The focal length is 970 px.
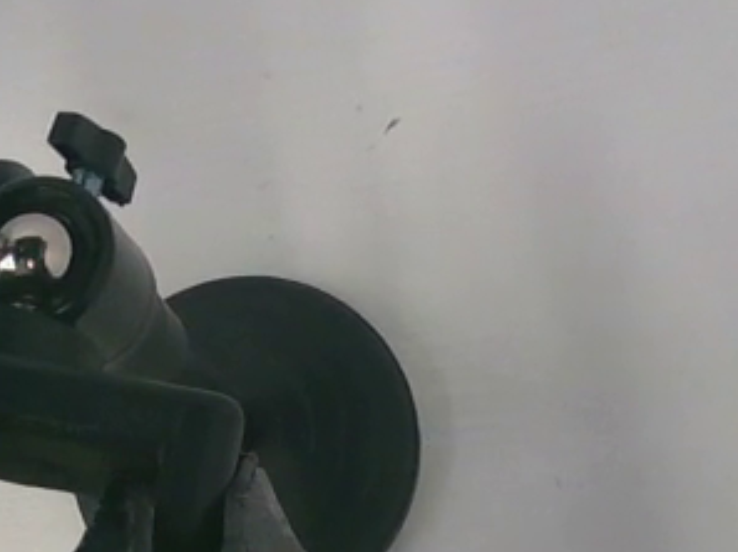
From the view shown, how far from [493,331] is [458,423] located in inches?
1.27

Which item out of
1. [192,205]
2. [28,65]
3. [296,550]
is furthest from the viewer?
[28,65]

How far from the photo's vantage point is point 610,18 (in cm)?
36.1

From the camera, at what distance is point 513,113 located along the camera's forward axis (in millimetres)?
350

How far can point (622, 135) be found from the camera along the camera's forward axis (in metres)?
0.34

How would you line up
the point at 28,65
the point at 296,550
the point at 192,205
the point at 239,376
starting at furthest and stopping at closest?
the point at 28,65, the point at 192,205, the point at 239,376, the point at 296,550

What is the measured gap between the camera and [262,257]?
33.7 cm

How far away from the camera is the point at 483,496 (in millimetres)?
302

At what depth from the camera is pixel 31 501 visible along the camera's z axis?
1.010ft

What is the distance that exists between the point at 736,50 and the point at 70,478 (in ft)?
0.96

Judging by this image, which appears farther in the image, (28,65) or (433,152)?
(28,65)

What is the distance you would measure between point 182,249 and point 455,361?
4.02 inches

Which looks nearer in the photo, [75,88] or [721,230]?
[721,230]

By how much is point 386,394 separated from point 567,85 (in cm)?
12.5

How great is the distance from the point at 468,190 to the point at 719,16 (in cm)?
10.3

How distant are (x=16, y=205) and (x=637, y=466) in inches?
8.56

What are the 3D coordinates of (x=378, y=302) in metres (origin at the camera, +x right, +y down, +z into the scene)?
(0.002, 0.009, 0.328)

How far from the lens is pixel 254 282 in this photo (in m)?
0.33

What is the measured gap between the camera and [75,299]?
14.1cm

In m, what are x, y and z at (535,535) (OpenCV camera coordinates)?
(0.049, 0.078, 0.297)

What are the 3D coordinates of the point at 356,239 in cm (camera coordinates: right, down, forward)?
(-0.5, -1.2, 33.7)

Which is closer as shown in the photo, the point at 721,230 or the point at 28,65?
the point at 721,230

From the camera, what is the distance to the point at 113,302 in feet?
0.48
